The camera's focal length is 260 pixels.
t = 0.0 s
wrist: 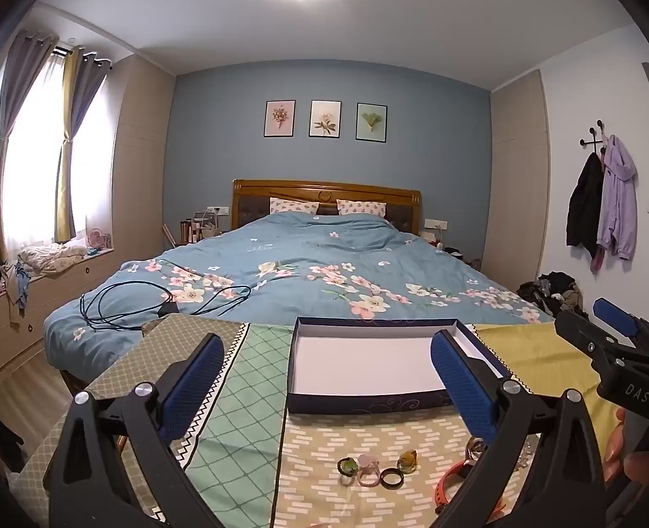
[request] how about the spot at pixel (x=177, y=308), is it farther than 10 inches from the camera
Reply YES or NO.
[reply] YES
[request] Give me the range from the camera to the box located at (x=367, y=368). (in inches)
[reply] approximately 13.6 inches
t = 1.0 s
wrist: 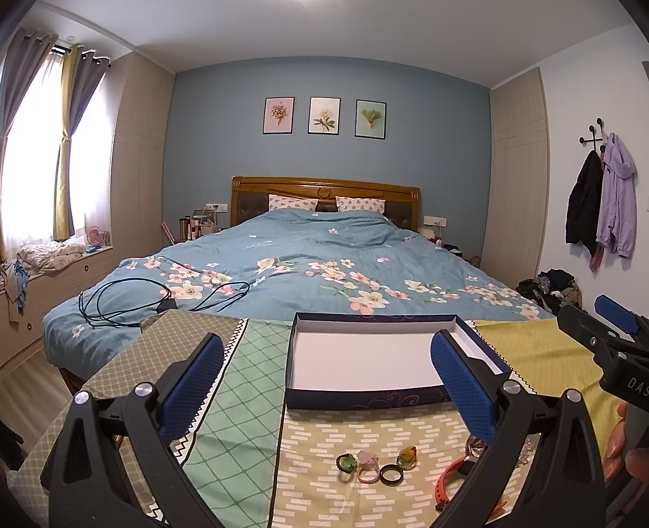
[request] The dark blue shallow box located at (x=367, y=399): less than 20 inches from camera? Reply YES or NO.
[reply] YES
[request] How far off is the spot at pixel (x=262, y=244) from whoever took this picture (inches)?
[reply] approximately 47.4 inches
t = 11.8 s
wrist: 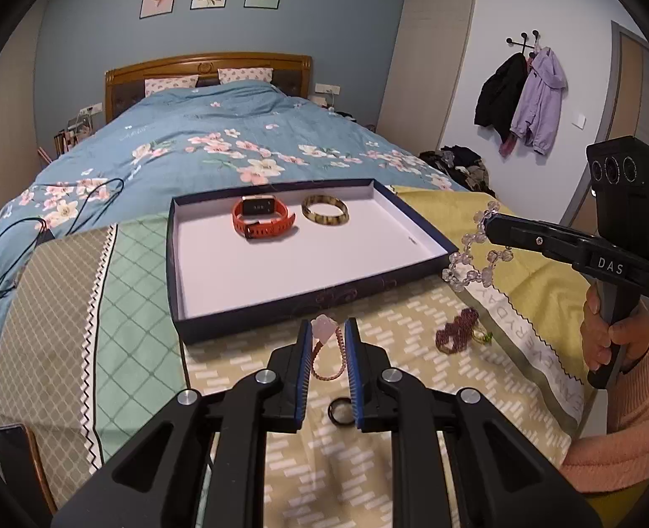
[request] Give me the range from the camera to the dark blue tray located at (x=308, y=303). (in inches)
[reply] approximately 7.9 inches
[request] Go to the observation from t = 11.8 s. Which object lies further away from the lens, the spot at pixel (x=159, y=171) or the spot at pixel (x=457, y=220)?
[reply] the spot at pixel (x=159, y=171)
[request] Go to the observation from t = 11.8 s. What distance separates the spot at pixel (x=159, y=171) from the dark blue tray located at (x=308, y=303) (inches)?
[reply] approximately 20.1 inches
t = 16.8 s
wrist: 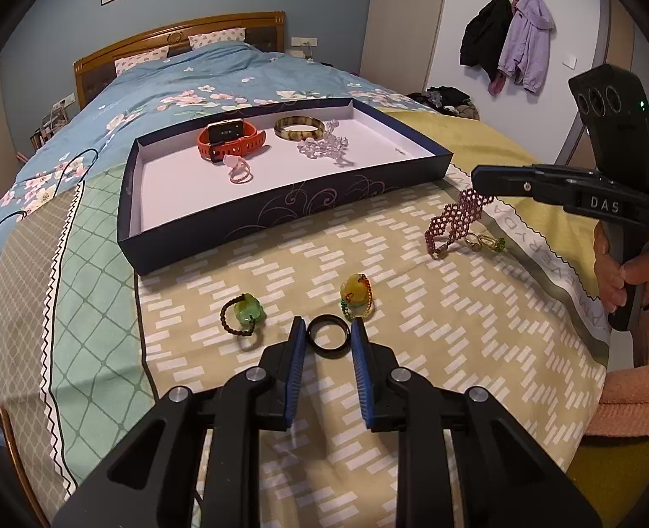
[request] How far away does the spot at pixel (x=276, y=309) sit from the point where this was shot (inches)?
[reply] approximately 5.4 inches
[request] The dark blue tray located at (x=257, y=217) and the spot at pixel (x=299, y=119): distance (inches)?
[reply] approximately 8.2 inches
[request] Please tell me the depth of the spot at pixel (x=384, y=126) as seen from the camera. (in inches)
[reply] approximately 11.6 inches
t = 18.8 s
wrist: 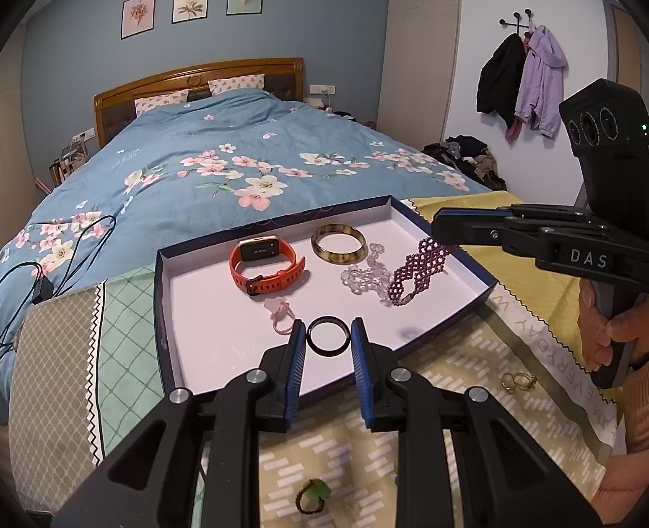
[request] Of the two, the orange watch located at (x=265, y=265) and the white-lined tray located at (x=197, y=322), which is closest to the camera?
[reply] the white-lined tray
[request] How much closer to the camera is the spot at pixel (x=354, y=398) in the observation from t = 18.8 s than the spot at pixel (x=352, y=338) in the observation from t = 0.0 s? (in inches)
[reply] 10.2 inches
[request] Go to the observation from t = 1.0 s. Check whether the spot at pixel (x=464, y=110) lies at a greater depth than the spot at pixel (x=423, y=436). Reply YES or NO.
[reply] YES
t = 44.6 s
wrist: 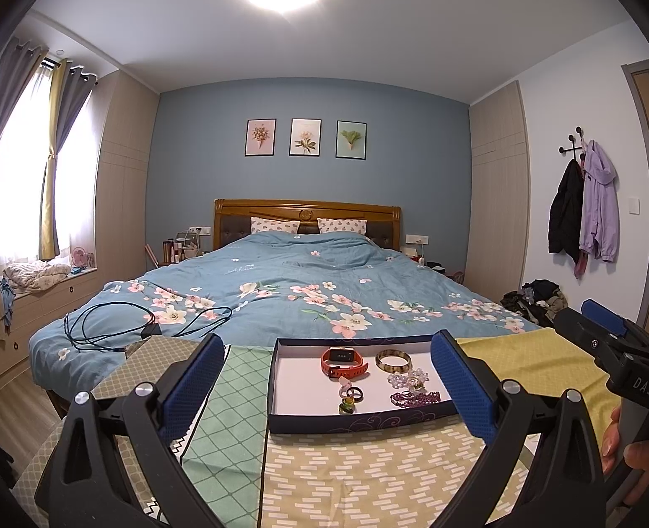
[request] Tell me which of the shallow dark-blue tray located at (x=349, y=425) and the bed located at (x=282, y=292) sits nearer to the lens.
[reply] the shallow dark-blue tray
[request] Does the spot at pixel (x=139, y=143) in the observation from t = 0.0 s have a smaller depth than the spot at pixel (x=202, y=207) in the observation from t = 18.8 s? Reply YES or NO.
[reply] NO
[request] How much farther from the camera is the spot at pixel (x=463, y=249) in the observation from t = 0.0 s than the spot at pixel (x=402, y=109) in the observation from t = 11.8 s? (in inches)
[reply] 16.0 inches
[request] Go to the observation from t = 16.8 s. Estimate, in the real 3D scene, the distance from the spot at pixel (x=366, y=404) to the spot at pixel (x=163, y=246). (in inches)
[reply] approximately 5.4 inches
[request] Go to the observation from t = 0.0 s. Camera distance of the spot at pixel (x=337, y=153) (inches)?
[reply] approximately 91.7 inches
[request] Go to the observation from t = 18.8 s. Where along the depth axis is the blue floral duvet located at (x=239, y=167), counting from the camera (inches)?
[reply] approximately 24.1 inches
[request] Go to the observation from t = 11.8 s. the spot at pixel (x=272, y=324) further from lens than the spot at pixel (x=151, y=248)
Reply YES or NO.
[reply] NO
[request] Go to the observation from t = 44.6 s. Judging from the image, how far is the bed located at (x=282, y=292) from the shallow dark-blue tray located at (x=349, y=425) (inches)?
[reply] approximately 25.5 inches
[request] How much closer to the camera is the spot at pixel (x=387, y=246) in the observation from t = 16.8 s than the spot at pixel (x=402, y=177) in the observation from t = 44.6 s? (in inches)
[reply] 88.9 inches
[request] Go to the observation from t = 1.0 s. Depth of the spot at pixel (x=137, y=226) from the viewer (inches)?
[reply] approximately 82.6 inches
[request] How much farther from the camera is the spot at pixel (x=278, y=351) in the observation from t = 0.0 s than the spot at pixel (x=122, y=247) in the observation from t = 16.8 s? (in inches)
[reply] 10.0 inches
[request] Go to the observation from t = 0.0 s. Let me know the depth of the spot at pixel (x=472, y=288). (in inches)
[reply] approximately 39.5 inches
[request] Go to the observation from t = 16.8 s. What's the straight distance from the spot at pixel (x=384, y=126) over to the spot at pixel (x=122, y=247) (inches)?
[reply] approximately 12.4 inches
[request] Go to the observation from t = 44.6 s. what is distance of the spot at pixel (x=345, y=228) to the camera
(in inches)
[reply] approximately 88.5 inches
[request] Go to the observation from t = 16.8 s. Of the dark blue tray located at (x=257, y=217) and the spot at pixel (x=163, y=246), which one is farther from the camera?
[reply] the dark blue tray located at (x=257, y=217)
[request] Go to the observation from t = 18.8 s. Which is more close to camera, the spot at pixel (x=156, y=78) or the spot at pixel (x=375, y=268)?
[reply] the spot at pixel (x=375, y=268)
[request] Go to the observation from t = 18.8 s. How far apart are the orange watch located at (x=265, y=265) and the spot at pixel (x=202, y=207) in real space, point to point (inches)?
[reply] approximately 10.6 inches
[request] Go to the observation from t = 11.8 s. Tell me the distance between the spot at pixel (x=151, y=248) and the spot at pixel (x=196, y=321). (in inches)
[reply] approximately 5.7 inches
